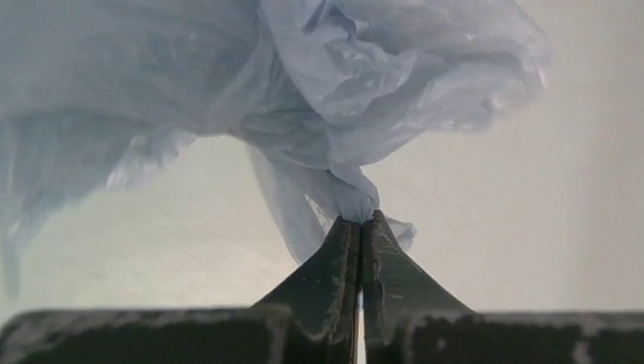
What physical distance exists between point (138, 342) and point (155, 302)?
0.24 m

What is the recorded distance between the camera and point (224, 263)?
0.26 m

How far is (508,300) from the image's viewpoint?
1.170 ft

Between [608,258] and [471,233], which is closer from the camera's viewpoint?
[471,233]

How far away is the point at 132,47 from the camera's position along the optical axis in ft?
0.56

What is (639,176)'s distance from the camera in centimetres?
35.7

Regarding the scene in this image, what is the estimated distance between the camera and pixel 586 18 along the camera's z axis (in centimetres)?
28.3

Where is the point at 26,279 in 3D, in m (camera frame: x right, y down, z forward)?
(-0.130, 0.043, 0.234)

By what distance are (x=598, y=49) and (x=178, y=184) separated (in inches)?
10.23

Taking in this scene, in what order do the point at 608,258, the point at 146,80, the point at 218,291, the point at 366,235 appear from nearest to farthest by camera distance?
the point at 366,235 < the point at 146,80 < the point at 218,291 < the point at 608,258

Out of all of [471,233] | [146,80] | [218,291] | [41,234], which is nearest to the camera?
[146,80]

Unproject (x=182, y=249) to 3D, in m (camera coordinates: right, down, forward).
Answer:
(-0.067, 0.033, 0.253)

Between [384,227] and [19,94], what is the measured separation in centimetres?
14.1

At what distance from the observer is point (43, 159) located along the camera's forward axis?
0.20m

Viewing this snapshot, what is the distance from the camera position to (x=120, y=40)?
0.17m

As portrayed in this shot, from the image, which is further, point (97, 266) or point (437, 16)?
point (97, 266)

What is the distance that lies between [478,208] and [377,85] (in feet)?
0.66

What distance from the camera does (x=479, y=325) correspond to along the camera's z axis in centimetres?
3.2

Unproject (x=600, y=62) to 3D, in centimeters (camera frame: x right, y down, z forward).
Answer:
(17.8, -7.6, 30.0)

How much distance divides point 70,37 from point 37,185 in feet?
0.21

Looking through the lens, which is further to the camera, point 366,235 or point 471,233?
point 471,233

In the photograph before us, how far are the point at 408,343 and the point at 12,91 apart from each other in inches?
7.57

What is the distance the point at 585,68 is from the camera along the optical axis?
297mm
